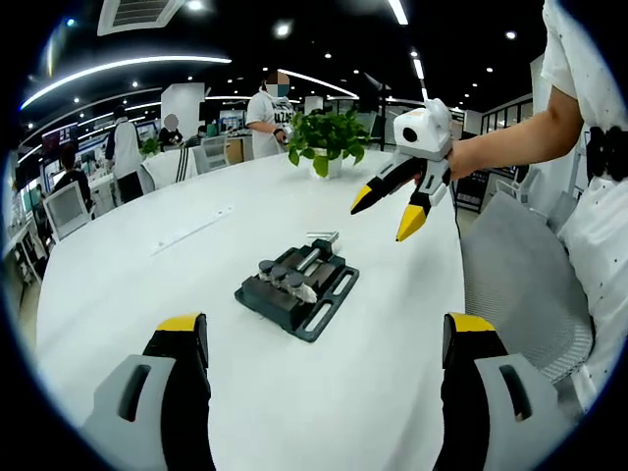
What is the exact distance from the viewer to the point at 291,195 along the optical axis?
0.669 metres

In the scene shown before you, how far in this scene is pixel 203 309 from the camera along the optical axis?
249 millimetres

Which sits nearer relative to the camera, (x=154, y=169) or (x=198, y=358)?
(x=198, y=358)

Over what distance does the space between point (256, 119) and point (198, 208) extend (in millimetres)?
1227

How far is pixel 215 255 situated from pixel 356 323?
288 millimetres

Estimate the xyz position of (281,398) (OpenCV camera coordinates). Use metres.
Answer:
(-0.042, 0.172, 0.154)

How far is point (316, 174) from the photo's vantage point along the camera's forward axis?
0.844m

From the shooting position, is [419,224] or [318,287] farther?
[318,287]

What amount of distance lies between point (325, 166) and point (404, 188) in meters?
0.332

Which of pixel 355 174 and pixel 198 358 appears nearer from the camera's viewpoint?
pixel 198 358

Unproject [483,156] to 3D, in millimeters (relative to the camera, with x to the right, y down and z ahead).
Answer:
(249, -111, 237)

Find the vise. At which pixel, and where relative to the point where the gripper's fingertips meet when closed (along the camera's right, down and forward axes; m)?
(295, 284), offset (-0.034, 0.007, 0.120)

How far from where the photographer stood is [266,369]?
0.604 feet

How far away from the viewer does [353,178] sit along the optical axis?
2.934 feet

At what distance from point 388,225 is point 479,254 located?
23.6 cm

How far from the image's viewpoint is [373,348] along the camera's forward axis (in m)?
0.212

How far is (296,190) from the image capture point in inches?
27.91

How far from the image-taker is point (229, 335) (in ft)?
0.718
